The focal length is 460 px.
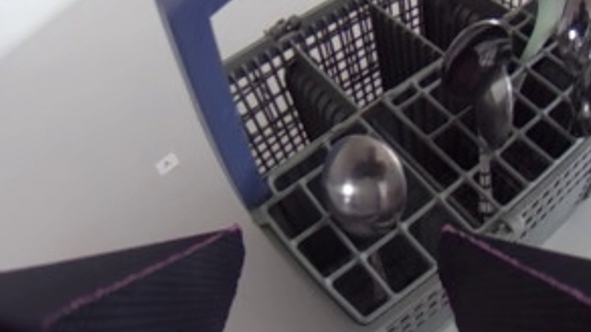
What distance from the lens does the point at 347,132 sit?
18.4 cm

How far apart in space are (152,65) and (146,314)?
402mm

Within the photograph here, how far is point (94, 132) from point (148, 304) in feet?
1.232

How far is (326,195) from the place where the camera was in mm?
156

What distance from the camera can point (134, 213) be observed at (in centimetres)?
34.0

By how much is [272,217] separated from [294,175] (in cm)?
2.0

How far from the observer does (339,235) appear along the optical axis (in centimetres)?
16.0

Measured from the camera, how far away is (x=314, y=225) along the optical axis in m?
0.160

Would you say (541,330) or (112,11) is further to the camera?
(112,11)

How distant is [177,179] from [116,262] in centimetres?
27.9

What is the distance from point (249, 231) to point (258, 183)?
14.6cm

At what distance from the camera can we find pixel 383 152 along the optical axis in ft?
0.499

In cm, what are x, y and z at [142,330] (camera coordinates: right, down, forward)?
(-2.6, 2.8, 7.0)

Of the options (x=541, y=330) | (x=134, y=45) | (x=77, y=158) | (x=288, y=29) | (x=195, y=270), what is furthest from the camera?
(x=134, y=45)

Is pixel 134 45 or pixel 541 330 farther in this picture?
pixel 134 45

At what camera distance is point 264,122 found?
26.5 centimetres

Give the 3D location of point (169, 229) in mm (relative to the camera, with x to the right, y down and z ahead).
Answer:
(-92, 47, 324)

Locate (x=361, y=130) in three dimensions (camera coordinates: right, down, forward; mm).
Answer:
(27, -14, 186)

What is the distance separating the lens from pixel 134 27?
48.8 centimetres

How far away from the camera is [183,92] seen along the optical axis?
40.2 centimetres

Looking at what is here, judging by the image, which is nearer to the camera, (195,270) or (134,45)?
(195,270)

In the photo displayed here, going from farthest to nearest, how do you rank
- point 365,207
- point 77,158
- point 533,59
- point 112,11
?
point 112,11 > point 77,158 > point 533,59 > point 365,207

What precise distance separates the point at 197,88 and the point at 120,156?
27.8 centimetres
